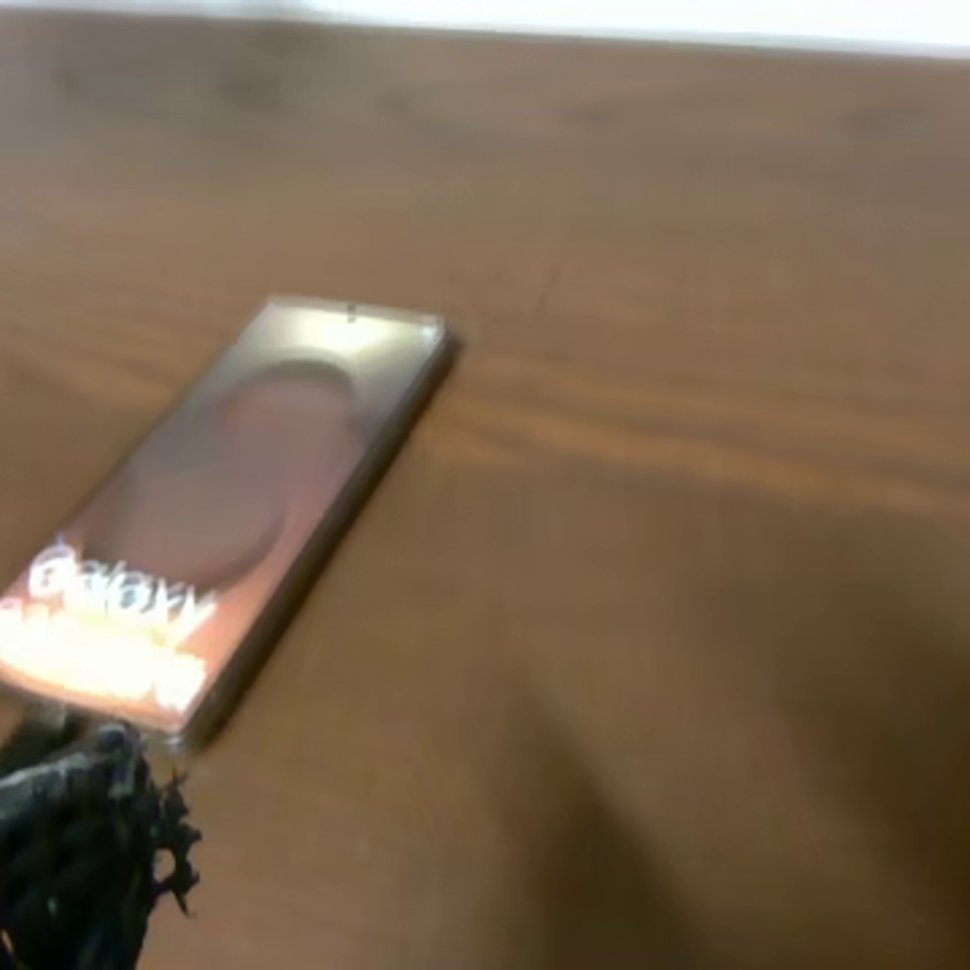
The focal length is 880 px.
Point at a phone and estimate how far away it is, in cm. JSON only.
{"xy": [130, 631], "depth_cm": 22.1}
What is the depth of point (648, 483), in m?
0.261
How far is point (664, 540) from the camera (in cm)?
24.6
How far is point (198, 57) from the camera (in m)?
0.507
